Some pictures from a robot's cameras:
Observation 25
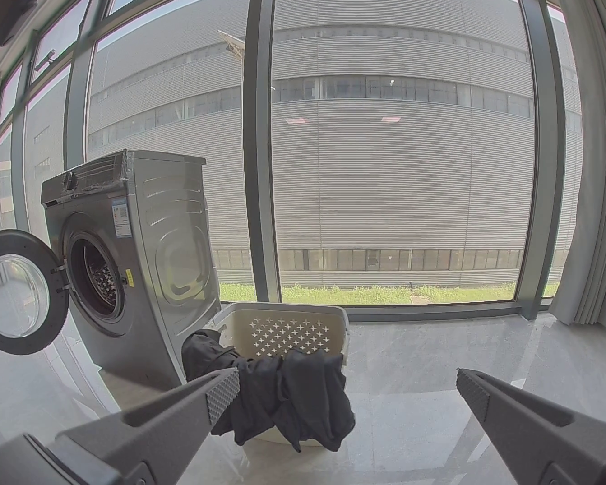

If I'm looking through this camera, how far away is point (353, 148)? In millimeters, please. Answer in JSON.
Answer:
{"estimate_mm": 1035}
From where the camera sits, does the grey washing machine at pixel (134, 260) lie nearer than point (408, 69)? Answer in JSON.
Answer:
{"estimate": true}
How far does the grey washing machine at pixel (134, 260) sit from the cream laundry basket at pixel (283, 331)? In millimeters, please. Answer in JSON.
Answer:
{"estimate_mm": 509}
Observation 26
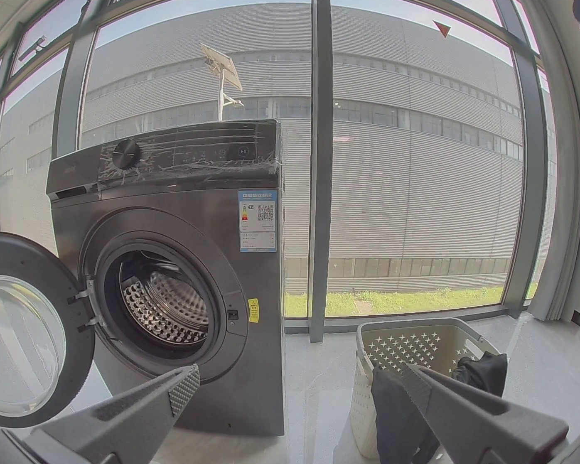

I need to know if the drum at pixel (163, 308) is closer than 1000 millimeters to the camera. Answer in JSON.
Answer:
{"estimate": true}
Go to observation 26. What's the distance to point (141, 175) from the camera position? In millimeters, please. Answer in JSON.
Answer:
{"estimate_mm": 370}
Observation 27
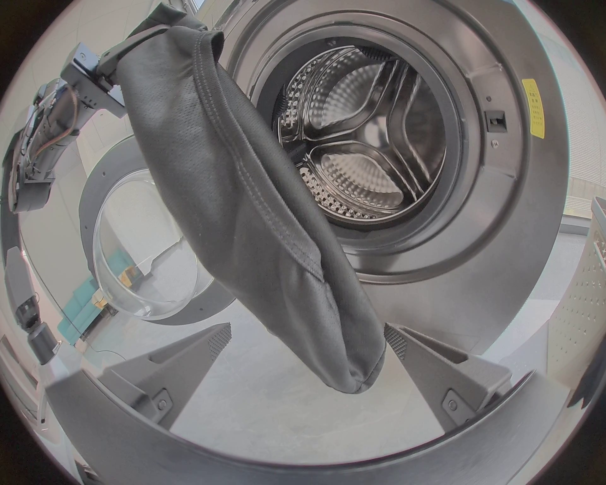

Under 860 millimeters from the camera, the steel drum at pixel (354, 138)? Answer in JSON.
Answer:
{"estimate": true}
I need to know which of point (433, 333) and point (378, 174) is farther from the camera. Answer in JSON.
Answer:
{"estimate": "point (378, 174)"}
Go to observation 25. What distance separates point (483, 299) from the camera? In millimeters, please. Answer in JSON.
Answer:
{"estimate_mm": 1081}
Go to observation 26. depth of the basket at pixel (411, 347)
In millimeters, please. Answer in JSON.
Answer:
{"estimate_mm": 587}
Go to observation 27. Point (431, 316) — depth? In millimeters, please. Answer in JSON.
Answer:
{"estimate_mm": 249}
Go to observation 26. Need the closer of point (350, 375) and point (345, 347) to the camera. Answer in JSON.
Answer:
{"estimate": "point (350, 375)"}
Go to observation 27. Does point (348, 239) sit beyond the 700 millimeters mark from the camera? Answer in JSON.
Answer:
{"estimate": false}
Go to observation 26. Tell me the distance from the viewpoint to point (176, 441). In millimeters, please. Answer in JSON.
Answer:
{"estimate_mm": 445}
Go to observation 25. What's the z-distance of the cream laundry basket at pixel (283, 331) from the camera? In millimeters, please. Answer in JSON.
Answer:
{"estimate_mm": 745}
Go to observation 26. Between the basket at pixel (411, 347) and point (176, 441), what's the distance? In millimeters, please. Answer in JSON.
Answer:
{"estimate_mm": 842}
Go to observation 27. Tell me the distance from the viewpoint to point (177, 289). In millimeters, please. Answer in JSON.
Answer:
{"estimate_mm": 250}
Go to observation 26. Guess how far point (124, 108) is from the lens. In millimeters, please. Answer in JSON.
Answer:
{"estimate_mm": 946}
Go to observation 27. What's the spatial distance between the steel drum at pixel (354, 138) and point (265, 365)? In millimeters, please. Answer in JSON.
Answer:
{"estimate_mm": 758}
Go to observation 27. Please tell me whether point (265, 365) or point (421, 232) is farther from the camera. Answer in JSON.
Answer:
{"estimate": "point (265, 365)"}
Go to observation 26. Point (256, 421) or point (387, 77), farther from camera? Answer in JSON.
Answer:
{"estimate": "point (387, 77)"}
